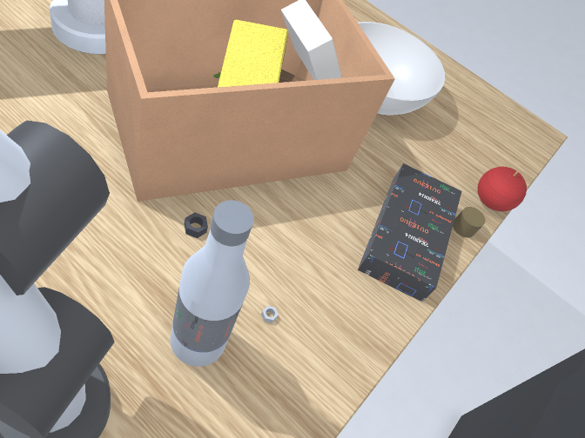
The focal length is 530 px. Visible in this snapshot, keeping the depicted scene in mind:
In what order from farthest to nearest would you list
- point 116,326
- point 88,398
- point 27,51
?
point 27,51 > point 116,326 > point 88,398

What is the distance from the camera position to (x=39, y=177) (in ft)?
1.018

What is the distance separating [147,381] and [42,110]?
1.298 feet

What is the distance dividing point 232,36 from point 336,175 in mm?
236

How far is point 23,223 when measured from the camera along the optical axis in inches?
11.70

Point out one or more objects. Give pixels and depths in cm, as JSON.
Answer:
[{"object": "cylinder", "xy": [468, 222], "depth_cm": 73.5}, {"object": "sponge", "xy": [253, 55], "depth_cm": 66.5}, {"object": "nut", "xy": [196, 220], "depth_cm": 64.9}, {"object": "bottle", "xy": [212, 288], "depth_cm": 43.1}]

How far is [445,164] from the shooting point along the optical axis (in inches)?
32.78

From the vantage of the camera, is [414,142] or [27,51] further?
[414,142]

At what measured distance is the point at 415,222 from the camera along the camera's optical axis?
0.694m

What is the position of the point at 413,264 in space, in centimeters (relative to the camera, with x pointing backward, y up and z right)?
(-65.3, -5.5, 14.7)

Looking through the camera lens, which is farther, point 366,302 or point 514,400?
point 514,400

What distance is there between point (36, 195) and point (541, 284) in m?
2.006

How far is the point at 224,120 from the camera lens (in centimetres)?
58.7

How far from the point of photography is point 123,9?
0.643m

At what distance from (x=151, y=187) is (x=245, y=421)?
0.952ft

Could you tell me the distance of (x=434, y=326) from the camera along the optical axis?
1767 millimetres

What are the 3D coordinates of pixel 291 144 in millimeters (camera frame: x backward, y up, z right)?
(-671, 94, -2)

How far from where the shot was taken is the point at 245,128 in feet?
2.006
